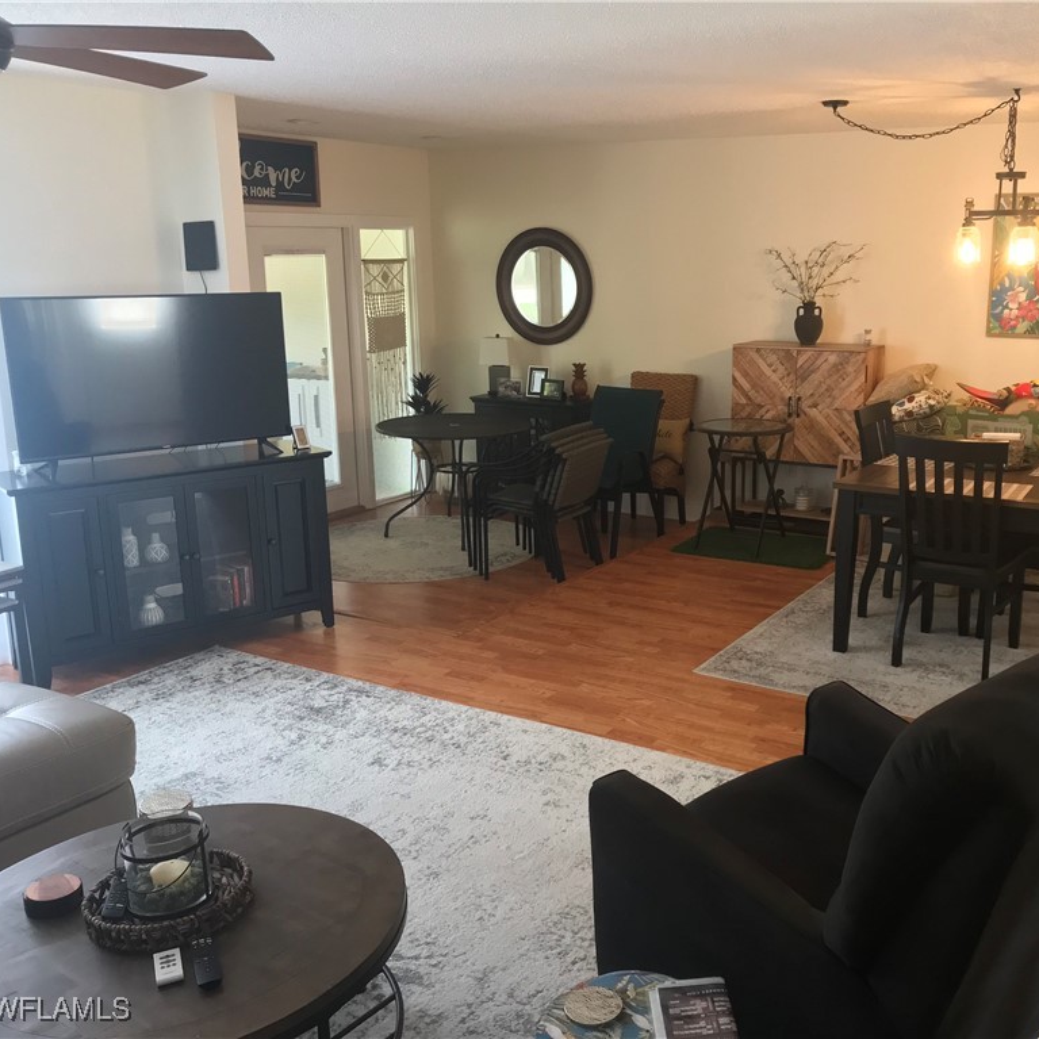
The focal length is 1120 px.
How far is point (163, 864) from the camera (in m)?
2.20
